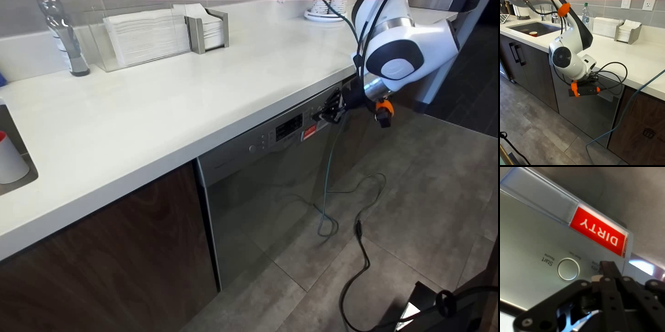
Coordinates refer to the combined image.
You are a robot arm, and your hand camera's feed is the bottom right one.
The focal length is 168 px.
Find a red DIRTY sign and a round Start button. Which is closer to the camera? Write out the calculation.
Red DIRTY sign: pixel (599, 231), depth ≈ 20.9 cm
Round Start button: pixel (568, 269), depth ≈ 16.4 cm
Comparison: 16.4 < 20.9
Closer: round Start button
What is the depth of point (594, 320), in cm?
8.9
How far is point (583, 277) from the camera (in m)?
0.168
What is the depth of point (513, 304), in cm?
14.1
